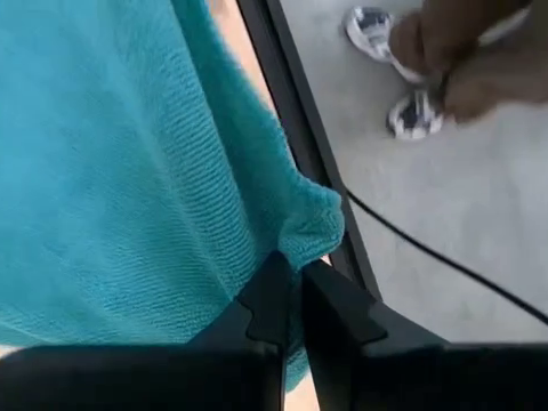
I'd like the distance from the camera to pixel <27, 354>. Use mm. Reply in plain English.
The camera is separated from pixel <27, 354> by 34 mm.
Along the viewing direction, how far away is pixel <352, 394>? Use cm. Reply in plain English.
The distance between the lens and pixel <352, 394> is 6.1 cm.
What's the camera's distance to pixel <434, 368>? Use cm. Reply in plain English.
Relative to the camera, pixel <434, 368> sits at a depth of 3.8 cm.
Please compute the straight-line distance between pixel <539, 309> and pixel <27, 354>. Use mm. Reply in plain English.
A string stretched from pixel <539, 309> to pixel <27, 354> would measure 1636 mm.
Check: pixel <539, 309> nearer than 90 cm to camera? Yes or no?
no
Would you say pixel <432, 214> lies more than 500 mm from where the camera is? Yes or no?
yes
